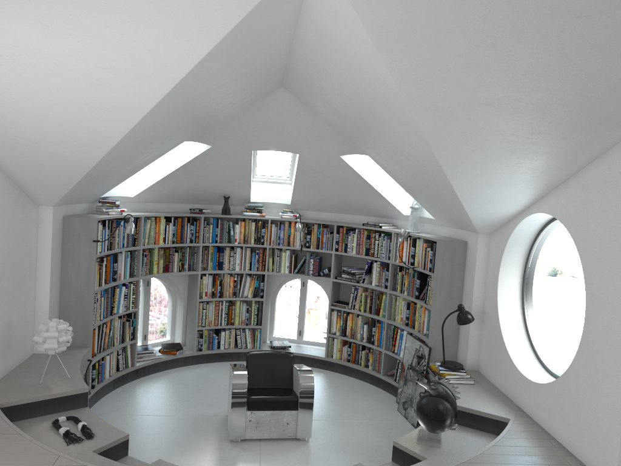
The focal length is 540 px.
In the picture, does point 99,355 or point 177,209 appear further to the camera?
point 177,209

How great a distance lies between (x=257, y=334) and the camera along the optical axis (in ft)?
25.1

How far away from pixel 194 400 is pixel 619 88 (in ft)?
17.1

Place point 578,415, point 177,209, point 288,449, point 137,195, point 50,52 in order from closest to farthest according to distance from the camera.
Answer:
point 50,52 → point 578,415 → point 288,449 → point 137,195 → point 177,209

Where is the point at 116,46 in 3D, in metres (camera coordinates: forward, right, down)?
(2.88, -1.04, -0.91)

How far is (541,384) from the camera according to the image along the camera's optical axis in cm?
453

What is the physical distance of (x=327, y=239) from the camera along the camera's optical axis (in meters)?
7.42

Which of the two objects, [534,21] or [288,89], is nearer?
[534,21]

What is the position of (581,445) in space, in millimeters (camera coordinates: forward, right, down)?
(3936, 1987, 1670)

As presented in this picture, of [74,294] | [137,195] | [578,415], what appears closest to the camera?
[578,415]

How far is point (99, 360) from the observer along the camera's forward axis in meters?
5.99

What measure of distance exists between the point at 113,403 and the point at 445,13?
210 inches

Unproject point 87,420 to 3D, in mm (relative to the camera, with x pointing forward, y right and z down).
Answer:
(4381, -1821, 1661)

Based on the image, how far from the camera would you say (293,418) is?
5340mm

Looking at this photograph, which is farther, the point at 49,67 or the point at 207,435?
the point at 207,435

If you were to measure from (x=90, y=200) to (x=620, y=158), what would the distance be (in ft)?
16.9

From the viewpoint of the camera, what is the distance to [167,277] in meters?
7.33

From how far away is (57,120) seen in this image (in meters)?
3.66

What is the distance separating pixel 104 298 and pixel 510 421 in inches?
169

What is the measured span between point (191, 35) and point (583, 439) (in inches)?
151

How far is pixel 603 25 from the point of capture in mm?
2627

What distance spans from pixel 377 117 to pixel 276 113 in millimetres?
2100

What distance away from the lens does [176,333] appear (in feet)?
25.0
